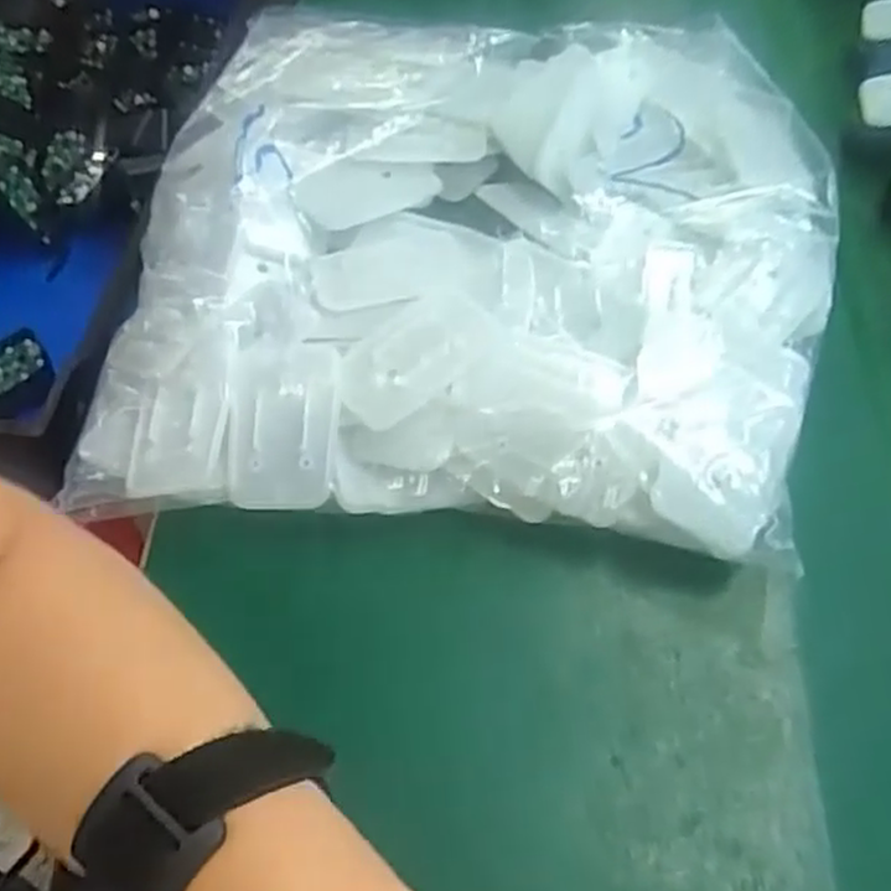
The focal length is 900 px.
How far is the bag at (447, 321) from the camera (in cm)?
40.9
